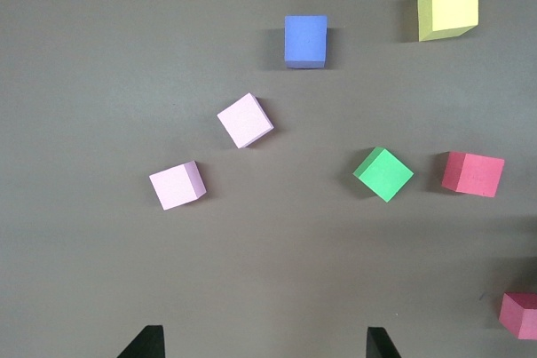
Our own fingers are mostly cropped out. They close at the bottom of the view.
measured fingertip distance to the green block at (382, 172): 42 cm.
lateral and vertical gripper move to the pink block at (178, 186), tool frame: 16 cm left and 8 cm up.
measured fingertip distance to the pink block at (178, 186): 43 cm.
